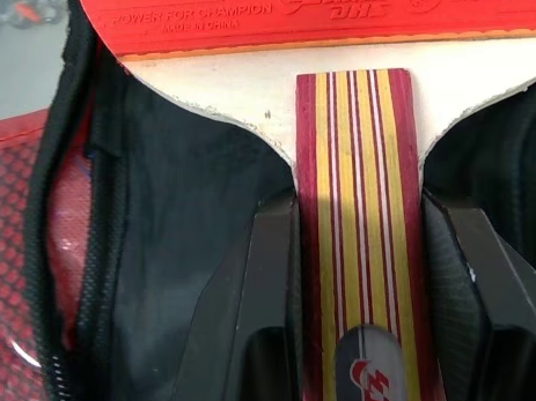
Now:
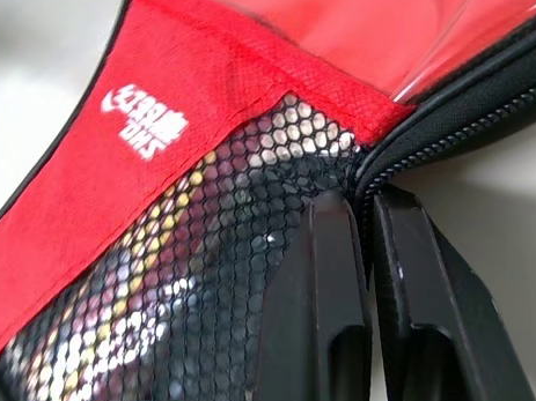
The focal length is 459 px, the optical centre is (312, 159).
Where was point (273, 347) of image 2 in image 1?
on the gripper
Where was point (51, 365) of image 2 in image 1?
out of view
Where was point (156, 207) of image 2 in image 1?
out of view
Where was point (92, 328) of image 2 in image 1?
out of view
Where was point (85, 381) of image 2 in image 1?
out of view
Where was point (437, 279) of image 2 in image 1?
on the gripper
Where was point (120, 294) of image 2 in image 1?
out of view
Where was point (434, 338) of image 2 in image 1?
on the gripper
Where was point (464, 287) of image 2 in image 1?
on the gripper
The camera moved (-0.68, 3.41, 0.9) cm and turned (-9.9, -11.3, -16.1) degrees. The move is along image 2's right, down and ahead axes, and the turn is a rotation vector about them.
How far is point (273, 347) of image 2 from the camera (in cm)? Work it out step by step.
In image 1: it moves with the camera, so can't triangulate
Estimated depth ≈ 6.0 cm
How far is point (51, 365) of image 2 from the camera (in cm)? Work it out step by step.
In image 1: out of view, so can't triangulate
Estimated depth ≈ 12.0 cm
